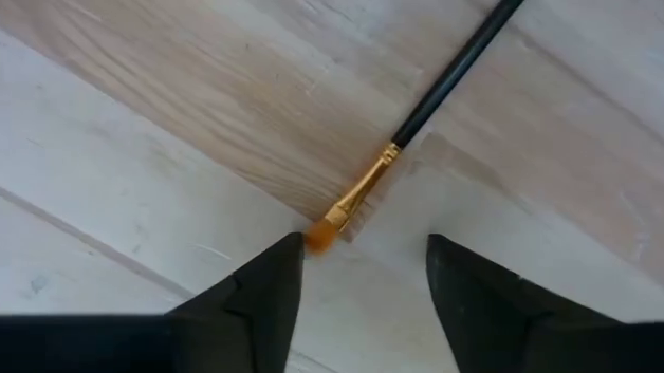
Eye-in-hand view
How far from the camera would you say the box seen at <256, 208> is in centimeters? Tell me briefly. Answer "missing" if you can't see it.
missing
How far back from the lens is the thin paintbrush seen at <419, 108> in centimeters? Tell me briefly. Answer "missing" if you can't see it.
The distance between the lens and the thin paintbrush seen at <419, 108> is 9.2 centimeters.
